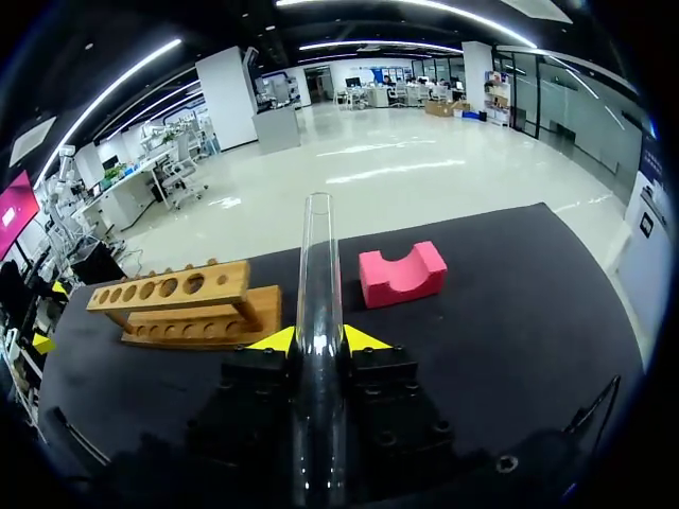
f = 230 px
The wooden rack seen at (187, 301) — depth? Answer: around 5.5 inches
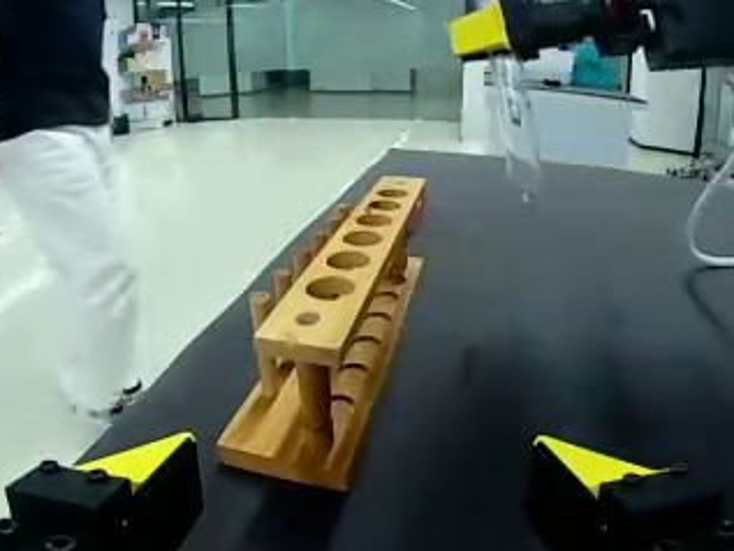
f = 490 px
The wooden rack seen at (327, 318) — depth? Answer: around 8.4 inches
